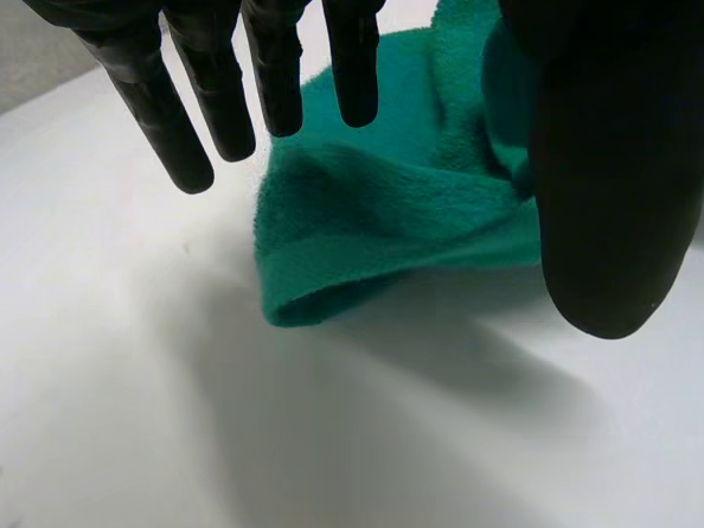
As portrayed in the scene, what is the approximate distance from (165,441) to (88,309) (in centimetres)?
9.5

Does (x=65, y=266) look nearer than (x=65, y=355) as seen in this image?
No

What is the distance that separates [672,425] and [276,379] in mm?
130

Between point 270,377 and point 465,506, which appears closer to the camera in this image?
point 465,506

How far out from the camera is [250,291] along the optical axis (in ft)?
0.650

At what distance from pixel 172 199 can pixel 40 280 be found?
0.263 ft

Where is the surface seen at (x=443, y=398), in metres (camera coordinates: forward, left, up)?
(0.155, -0.031, -0.045)

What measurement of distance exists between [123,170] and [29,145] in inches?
7.29

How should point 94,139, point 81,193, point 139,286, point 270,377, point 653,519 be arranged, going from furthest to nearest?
point 94,139
point 81,193
point 139,286
point 270,377
point 653,519

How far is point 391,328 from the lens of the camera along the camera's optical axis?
0.177 metres

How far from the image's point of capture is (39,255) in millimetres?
269

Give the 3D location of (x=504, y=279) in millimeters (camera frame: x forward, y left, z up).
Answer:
(189, -62, -6)

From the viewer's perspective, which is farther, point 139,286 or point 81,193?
point 81,193

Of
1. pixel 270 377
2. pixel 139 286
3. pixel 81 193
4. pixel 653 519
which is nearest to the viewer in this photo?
pixel 653 519

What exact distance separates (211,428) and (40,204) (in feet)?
0.839

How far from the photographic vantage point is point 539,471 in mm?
137

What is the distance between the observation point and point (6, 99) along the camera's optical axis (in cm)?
57.2

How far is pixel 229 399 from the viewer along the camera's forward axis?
0.163 meters

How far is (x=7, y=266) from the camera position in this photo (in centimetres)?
27.0

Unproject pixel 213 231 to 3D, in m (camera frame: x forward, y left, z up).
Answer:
(0.235, 0.069, 0.016)

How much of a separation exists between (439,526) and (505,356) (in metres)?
0.062

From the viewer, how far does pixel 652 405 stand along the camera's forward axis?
5.76 inches

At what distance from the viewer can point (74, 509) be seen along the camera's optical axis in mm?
144
